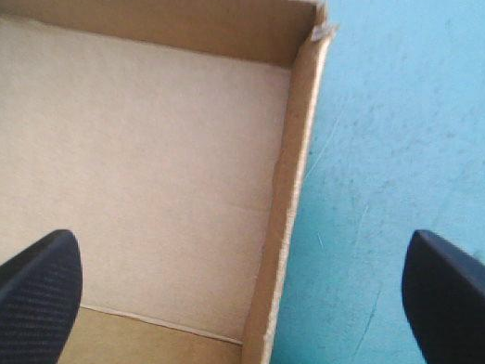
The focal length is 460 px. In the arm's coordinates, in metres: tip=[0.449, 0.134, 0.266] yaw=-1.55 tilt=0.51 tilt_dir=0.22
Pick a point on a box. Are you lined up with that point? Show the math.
Box: pixel (138, 102)
Where the gripper would land: (265, 228)
Offset right in the picture ≈ -0.087 m
Offset up in the picture ≈ 0.083 m
Picture right, in the arm's axes = (cos(yaw), sin(yaw)) = (cos(-1.55), sin(-1.55)) = (0.021, -1.000)
Picture up, in the arm's axes = (-sin(yaw), cos(yaw)) = (1.000, 0.021)
Move = offset right · picture right + offset up · picture up = -0.087 · (0.021, -1.000) + 0.083 · (1.000, 0.021) = (0.081, 0.089) m
Target = tip + move = (0.449, 0.134) + (0.081, 0.089) = (0.530, 0.223) m
Length of the move = √(0.081² + 0.089²) = 0.120 m
Lined up (within 0.02 m)? 0.120 ≥ 0.02, so no
